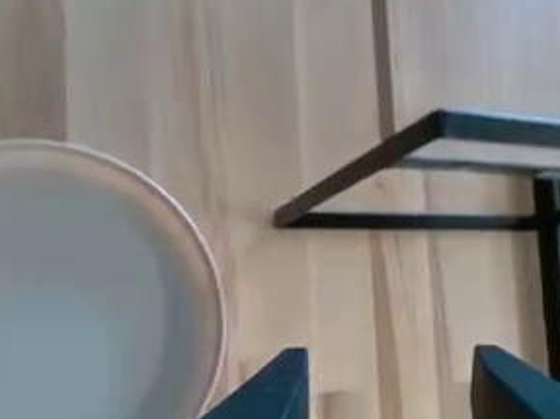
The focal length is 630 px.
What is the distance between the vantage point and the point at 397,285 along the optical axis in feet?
1.336

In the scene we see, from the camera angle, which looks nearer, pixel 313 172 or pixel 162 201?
pixel 162 201

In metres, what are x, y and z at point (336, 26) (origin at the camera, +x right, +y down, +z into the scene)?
(0.038, -0.120, 0.427)

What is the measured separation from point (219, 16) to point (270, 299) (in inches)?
6.83

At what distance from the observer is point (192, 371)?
354mm

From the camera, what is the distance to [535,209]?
0.456 meters

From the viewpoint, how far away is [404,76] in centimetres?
25.9

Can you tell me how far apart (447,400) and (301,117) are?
0.208m

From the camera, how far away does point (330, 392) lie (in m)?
0.379

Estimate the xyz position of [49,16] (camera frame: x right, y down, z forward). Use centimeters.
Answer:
(-12.3, -10.3, 36.4)

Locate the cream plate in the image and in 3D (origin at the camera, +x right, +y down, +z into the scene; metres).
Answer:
(12, 320), at (-0.134, 0.057, 0.327)

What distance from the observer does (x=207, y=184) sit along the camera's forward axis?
377 mm

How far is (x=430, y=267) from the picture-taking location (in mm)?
419

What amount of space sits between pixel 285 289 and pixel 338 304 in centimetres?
3.6

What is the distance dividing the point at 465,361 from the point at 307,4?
0.258 metres

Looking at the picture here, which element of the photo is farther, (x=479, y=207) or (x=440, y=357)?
(x=479, y=207)

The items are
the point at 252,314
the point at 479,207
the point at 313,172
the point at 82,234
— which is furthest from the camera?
the point at 479,207

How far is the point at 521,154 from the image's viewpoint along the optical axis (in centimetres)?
25.5
